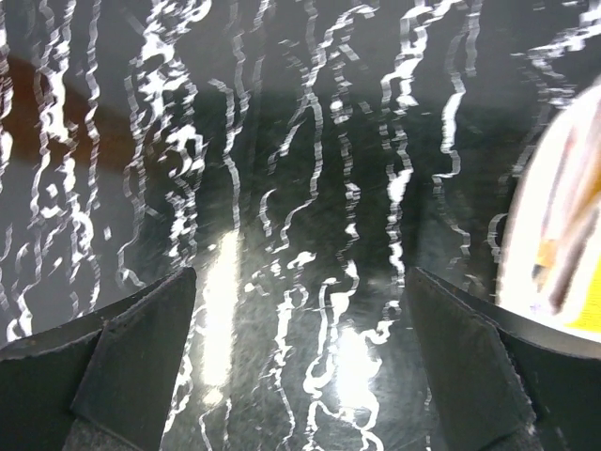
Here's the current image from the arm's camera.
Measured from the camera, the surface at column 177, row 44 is 0.324 meters away.
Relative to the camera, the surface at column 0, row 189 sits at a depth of 0.352 meters.
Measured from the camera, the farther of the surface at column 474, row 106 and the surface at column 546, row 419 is the surface at column 474, row 106.
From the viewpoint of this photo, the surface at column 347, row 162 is 0.309 meters away.
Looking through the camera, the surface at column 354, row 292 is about 0.313 meters away.
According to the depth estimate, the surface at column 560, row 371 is 0.061 meters from the camera.
